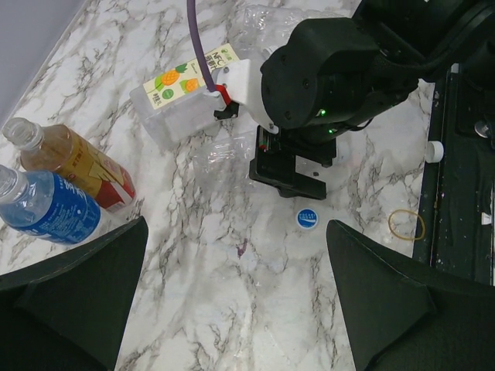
Q: How is the bottle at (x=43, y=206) positioned relative to the camera? Give its x, y, z in millimetres, where the axes are x forward, y left, z up.
A: [277, 190, -16]
Q: How far and in which direction is the yellow-green label from the gripper's fingertips? Give it as x, y, z in millimetres using camera axes x forward, y left, z up.
A: [273, 85, 173]
